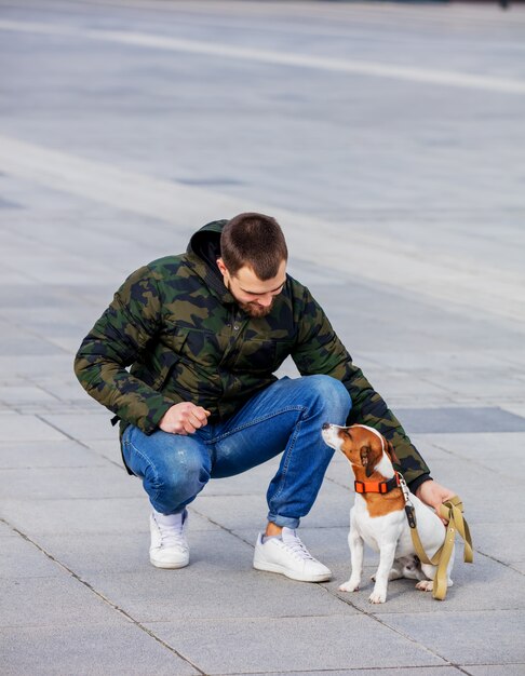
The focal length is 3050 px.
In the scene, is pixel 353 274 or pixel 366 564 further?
pixel 353 274

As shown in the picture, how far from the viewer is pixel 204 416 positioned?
9784 millimetres

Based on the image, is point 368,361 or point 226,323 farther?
point 368,361

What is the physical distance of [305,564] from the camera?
10.3 meters

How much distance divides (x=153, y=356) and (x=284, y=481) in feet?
2.02

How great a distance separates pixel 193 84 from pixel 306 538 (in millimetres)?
44342

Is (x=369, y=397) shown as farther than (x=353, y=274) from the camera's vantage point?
No

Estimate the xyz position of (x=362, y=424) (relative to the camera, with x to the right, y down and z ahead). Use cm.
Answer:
(33, 29, 1020)

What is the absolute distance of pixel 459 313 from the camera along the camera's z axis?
67.8 ft

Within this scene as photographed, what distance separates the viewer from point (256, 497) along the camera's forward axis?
12.3 metres

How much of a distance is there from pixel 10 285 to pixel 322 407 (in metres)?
11.8

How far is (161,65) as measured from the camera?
62.4m

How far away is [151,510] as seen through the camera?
11.2m

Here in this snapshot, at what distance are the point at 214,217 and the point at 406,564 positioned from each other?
1789 centimetres

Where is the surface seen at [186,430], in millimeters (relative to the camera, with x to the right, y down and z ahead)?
(-244, 296, 9792)

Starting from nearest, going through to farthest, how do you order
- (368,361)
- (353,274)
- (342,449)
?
1. (342,449)
2. (368,361)
3. (353,274)

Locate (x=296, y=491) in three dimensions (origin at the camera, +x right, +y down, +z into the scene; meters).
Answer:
(0.12, 0.53, 10.43)

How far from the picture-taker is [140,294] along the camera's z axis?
10.2 meters

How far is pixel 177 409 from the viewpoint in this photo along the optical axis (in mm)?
9807

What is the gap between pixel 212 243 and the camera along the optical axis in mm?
10306

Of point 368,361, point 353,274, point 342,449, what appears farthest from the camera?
point 353,274

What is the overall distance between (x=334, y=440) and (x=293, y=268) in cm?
1397

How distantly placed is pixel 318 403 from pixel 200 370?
16.6 inches
